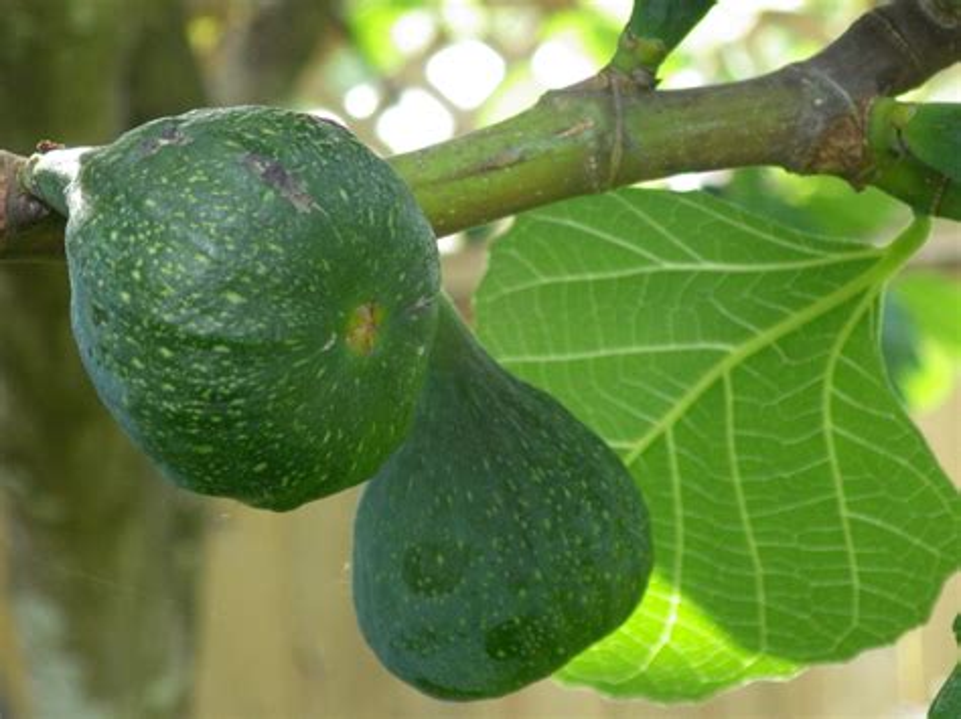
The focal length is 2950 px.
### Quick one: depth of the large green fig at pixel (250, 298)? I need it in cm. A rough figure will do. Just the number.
34

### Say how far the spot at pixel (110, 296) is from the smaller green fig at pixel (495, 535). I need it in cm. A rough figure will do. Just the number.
9

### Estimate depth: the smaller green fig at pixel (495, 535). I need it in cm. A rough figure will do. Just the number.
41

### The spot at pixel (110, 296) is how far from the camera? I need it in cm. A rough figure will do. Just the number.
34

